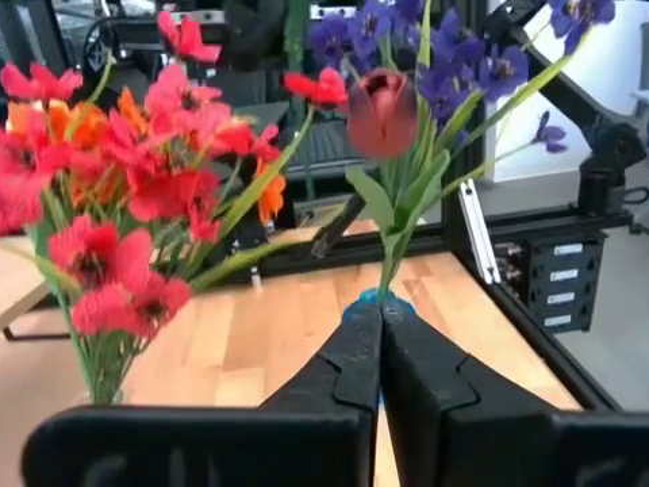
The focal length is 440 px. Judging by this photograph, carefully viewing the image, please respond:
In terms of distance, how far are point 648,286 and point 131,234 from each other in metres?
2.387

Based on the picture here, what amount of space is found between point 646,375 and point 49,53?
1981 mm

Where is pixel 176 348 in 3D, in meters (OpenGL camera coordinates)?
(-0.181, -0.128, -0.531)

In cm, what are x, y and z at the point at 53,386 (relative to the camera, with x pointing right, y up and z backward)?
(-30.7, -16.2, -49.0)

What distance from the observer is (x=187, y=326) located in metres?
0.573

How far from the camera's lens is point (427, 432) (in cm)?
6.6

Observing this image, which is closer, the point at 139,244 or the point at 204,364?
the point at 139,244

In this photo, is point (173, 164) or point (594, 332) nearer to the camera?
point (173, 164)

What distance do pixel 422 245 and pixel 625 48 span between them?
9.296 feet

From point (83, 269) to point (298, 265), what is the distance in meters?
0.489

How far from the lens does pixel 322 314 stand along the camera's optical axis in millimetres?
564

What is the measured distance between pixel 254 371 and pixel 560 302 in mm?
523

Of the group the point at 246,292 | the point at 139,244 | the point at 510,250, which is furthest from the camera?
the point at 510,250

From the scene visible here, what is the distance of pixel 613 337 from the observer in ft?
5.499

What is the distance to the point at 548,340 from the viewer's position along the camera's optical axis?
0.462m

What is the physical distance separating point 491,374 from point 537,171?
381.6cm

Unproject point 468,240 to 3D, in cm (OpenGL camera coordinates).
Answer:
(21.0, 0.5, -63.8)

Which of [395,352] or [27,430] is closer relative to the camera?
[395,352]

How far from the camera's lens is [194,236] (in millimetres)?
197

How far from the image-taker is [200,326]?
0.570m

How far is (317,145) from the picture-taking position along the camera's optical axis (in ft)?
3.563

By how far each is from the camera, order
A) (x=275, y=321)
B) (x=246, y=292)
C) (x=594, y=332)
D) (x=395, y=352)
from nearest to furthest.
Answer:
(x=395, y=352) < (x=275, y=321) < (x=246, y=292) < (x=594, y=332)

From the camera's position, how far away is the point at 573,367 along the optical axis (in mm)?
419
